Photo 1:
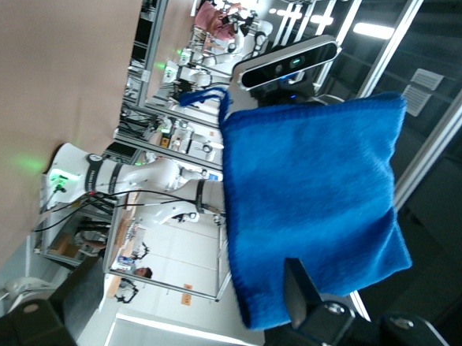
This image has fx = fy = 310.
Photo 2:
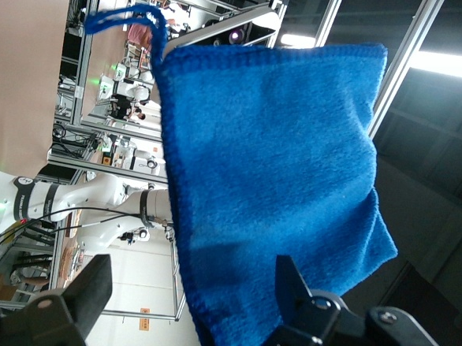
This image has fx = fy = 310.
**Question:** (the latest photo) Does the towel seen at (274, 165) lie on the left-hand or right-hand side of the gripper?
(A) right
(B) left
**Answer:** A

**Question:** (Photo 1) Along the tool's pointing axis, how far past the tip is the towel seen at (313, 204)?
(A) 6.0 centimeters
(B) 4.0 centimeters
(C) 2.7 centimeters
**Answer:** B

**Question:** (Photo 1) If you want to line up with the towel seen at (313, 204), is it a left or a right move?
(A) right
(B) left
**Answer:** A

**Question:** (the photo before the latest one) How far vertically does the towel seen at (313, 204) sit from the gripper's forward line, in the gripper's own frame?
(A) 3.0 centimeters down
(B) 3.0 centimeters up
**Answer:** B

